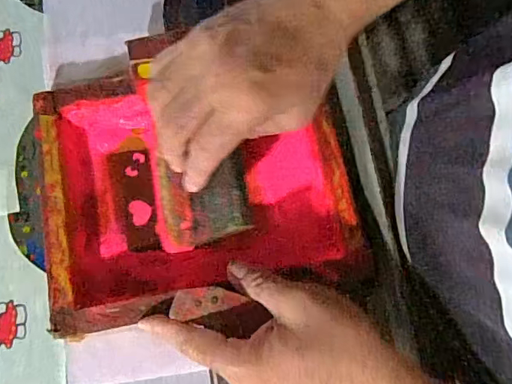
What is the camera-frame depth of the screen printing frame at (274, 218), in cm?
38.7
